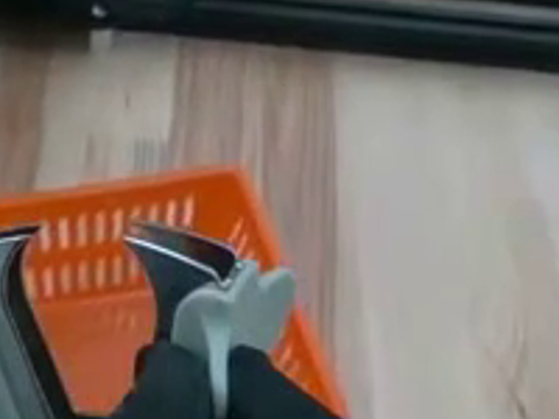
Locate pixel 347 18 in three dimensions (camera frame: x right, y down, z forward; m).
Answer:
(0.033, -0.098, 0.482)

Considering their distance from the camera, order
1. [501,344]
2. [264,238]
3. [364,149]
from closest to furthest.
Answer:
[264,238] → [501,344] → [364,149]

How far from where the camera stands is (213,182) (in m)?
0.348

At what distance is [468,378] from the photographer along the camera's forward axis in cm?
37.8

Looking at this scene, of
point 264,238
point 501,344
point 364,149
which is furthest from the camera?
point 364,149

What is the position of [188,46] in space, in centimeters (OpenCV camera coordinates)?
(-4.8, -8.5, 47.4)

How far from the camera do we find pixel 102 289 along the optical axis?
1.185 feet

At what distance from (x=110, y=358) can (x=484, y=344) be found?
0.506ft

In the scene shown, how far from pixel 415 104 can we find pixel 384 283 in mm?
114

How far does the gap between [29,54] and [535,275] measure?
26.2 centimetres

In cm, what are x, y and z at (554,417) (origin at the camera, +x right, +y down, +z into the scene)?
(10.5, 8.2, 37.5)

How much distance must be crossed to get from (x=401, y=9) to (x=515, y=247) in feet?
0.474

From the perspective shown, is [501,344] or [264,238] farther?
[501,344]

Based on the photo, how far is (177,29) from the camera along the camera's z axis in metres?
0.475

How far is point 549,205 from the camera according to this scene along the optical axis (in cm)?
44.7

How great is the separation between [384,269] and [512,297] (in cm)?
5.5

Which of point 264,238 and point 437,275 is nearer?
point 264,238

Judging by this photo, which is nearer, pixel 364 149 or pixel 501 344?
pixel 501 344

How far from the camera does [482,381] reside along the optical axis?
0.379 m

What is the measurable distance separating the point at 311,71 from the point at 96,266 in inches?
7.06

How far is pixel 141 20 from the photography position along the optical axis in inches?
18.44

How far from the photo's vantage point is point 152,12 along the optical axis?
1.531ft

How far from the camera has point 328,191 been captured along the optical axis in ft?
1.402
